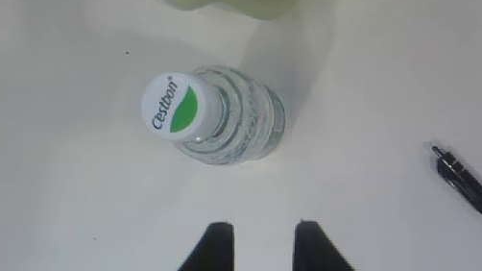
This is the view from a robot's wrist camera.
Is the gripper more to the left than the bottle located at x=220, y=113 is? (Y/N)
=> N
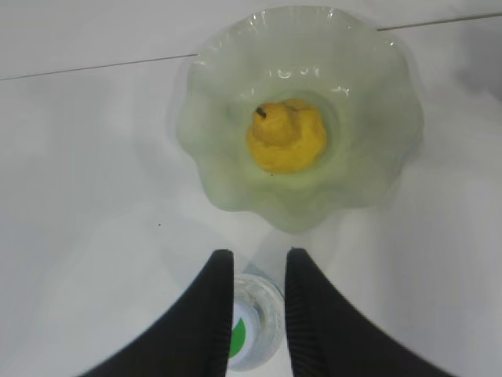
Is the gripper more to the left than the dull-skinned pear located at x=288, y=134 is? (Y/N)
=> Y
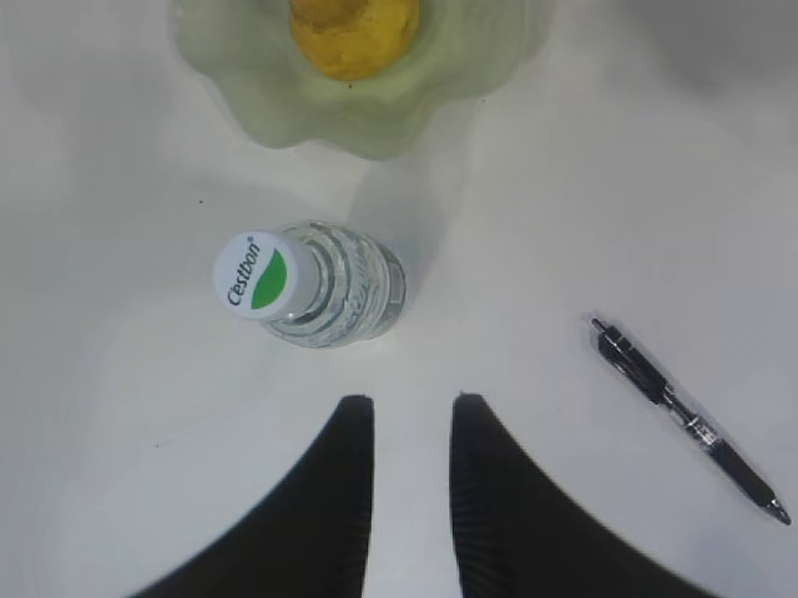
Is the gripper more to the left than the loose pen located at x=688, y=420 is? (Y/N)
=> Y
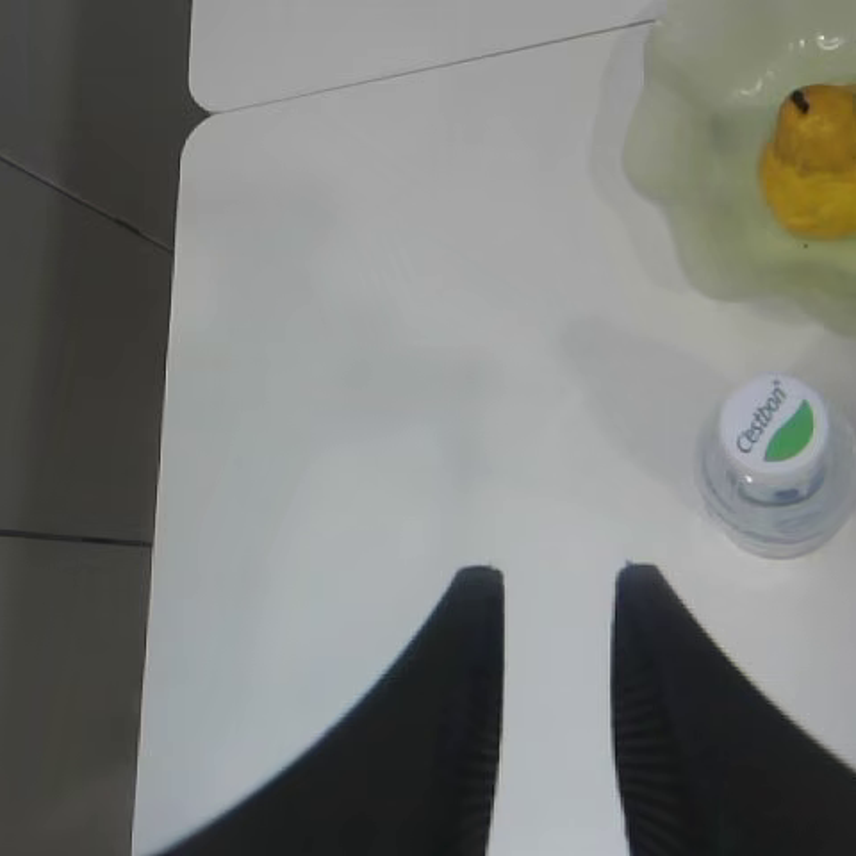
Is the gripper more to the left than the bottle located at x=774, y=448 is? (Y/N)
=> Y
